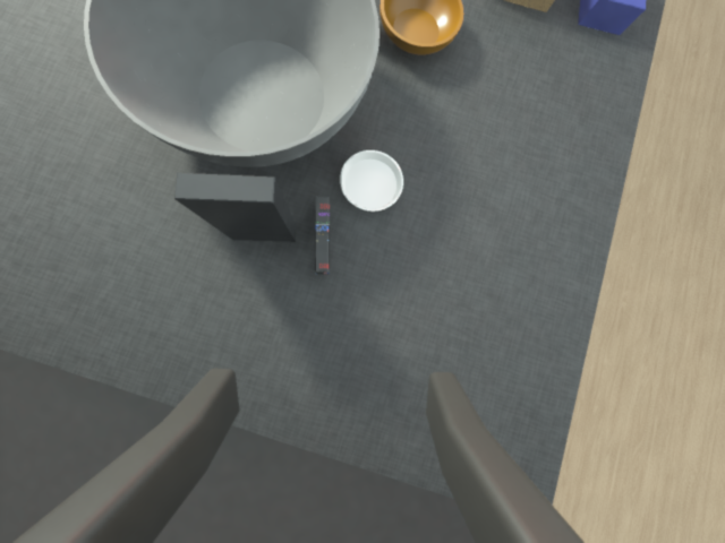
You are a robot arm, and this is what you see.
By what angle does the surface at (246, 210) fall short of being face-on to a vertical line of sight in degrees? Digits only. 90
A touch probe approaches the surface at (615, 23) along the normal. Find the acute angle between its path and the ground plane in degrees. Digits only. 0
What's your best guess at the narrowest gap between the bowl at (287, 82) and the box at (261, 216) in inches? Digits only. 1
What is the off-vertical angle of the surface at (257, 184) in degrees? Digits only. 90
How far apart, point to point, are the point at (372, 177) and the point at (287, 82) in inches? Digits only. 6
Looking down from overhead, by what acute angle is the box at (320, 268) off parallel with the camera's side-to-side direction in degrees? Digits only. 89
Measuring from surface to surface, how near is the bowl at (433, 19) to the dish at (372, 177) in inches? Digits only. 5
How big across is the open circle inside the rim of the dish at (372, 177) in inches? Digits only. 3
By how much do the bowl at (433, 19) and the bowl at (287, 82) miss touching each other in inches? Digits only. 2
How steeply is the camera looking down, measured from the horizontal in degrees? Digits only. 81
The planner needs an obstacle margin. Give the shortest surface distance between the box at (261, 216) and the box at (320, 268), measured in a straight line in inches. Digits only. 1
